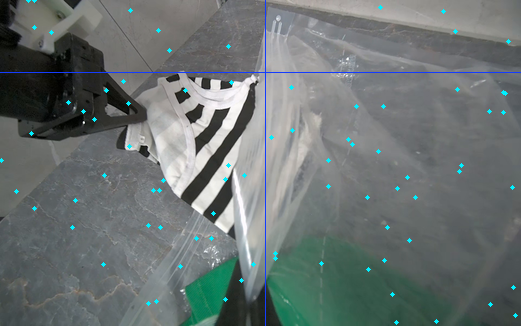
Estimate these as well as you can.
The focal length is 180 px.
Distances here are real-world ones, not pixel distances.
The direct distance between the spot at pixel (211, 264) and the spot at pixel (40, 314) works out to 0.23 m.
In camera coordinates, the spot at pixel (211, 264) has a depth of 0.21 m.
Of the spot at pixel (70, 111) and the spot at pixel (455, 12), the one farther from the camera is the spot at pixel (455, 12).
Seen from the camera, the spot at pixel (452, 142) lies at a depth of 0.21 m.
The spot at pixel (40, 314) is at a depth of 0.23 m.
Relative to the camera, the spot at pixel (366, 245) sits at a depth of 0.18 m.
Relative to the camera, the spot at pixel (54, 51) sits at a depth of 0.15 m.
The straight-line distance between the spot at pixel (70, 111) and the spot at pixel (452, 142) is 0.38 m.
